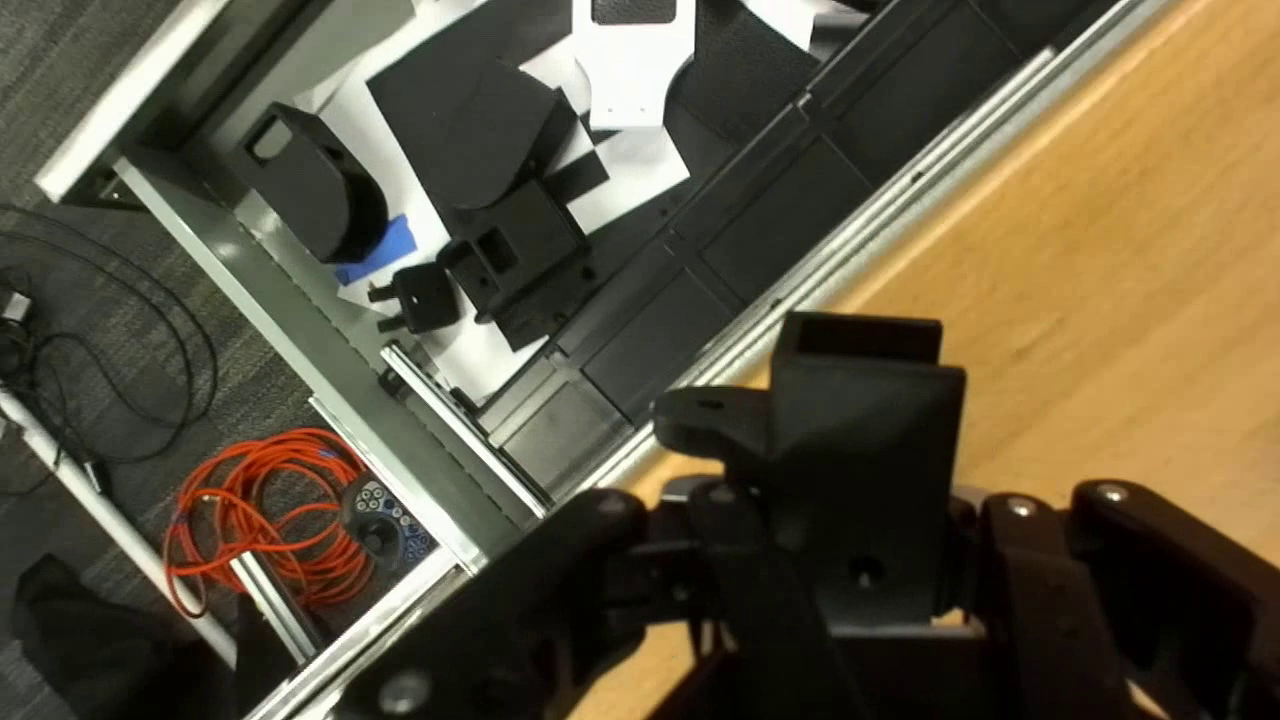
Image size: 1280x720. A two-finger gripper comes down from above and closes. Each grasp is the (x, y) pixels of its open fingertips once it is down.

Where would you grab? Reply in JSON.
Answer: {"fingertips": [[282, 238], [370, 131]]}

